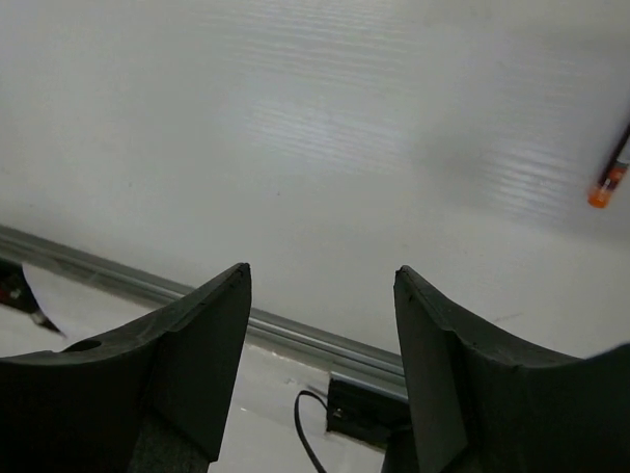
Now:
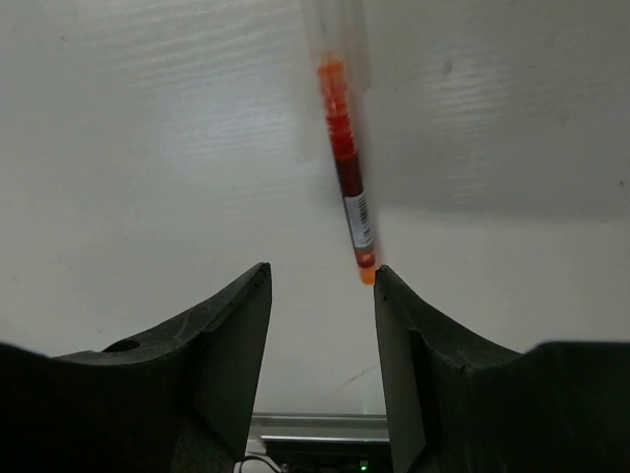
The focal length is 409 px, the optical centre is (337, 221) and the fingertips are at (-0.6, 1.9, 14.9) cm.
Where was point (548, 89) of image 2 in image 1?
out of view
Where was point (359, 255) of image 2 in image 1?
[613, 172]
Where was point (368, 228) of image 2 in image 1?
out of view
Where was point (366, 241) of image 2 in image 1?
out of view
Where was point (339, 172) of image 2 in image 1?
out of view
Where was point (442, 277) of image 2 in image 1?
out of view
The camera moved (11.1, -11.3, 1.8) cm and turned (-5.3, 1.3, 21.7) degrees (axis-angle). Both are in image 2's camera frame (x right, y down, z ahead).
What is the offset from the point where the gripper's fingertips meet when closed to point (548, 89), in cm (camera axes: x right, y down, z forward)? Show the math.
Match in image 1: out of view, so can't triangulate
Depth ~ 13.3 cm
Right of the camera = (x - centre x) * depth / focal length = (548 - 337) * 13.3 / 409 = 6.9 cm
Down from the camera = (y - centre y) * depth / focal length = (89 - 221) * 13.3 / 409 = -4.3 cm
From the fingertips = (right, down, depth) - fingertips = (6.9, -4.3, 13.3) - (-0.6, 1.9, 14.9) = (7.5, -6.2, -1.6) cm
If I closed now, would that point be between the fingertips? no
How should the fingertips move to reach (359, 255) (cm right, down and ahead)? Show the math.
Match in image 1: (613, 172)
Lens distortion: small
Corrected for the turn = (613, 172) rotated by (5.3, -1.3, -21.7) degrees = (562, 36)
Disparity in y = 36 - 255 = -219 px
Pixels from centre = 36 - 221 = -185 px
Depth = (focal length * move down - pixels from centre * move ahead) / disparity = (409 * (-11.3) - (-185) * 1.8) / (-219) = (-4621.7 - (-333)) / (-219) = -4288.7 / (-219) = 19.6 cm
Right of the camera = (x - centre x) * depth / focal length = (359 - 337) * 19.6 / 409 = 1.1 cm
Down from the camera = (y - centre y) * depth / focal length = (255 - 221) * 19.6 / 409 = 1.6 cm
From the fingertips = (right, down, depth) - fingertips = (1.1, 1.6, 19.6) - (-0.6, 1.9, 14.9) = (1.7, -0.3, 4.7) cm
If I closed now, would that point be between the fingertips? no
